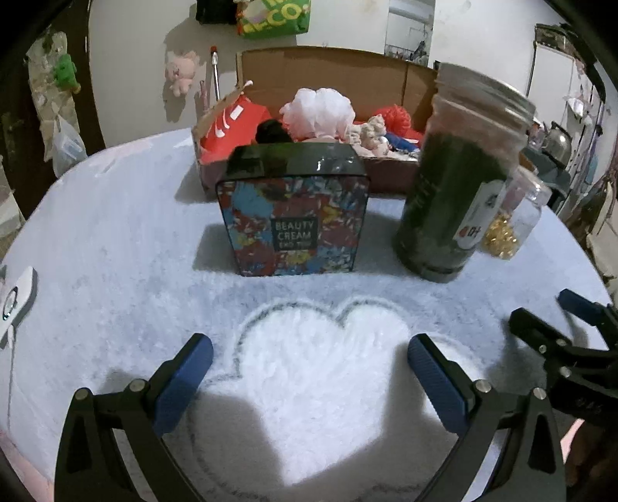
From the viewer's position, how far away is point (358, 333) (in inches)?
4.61

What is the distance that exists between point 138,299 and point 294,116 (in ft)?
0.862

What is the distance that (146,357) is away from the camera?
0.321 ft

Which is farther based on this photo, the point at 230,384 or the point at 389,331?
the point at 389,331

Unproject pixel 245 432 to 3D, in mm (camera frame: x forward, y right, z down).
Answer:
(82, -28, 71)

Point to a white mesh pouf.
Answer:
[318,110]

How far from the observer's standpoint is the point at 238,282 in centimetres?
13.4

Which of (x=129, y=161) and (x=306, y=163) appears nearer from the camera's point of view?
(x=306, y=163)

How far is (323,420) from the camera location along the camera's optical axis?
0.087 meters

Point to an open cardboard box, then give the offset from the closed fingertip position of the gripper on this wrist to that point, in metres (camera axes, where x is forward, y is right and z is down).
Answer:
[309,64], offset (0.148, 0.000, -0.366)

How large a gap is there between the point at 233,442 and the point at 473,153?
6.63 inches

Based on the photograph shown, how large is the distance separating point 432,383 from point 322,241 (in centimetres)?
8.6

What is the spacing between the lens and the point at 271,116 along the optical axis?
13.65 inches

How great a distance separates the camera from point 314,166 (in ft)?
0.322

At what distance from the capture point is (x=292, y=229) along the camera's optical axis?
4.49 inches

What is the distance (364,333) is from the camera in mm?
117

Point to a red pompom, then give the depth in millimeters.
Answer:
(394, 116), 265 millimeters

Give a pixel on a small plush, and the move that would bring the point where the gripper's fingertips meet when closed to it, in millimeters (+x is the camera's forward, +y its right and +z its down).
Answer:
(370, 133), offset (94, 68, -183)

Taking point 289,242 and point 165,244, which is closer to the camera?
point 289,242

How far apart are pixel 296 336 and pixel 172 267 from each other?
0.303 feet

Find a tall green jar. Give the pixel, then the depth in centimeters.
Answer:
[455, 185], 9.7 centimeters

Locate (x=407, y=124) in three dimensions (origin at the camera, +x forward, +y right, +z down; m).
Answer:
(0.268, 0.138, -0.203)

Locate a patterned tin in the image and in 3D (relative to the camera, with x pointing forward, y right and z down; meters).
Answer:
(293, 224), at (0.112, -0.008, -0.021)
